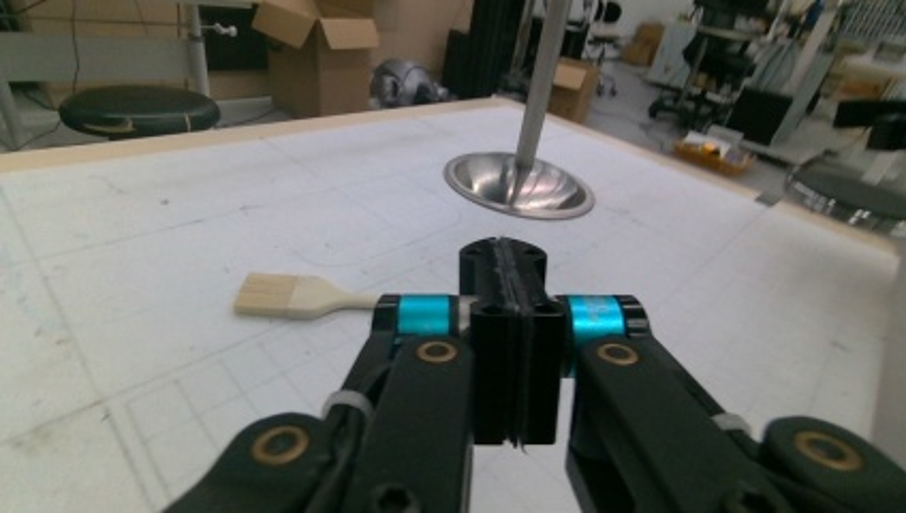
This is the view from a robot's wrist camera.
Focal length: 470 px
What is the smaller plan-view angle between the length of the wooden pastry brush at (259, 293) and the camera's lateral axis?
approximately 5 deg
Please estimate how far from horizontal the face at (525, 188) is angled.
approximately 8 deg
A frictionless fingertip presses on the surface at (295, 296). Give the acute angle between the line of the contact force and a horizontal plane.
approximately 88 deg
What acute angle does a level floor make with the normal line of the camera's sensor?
approximately 32 deg
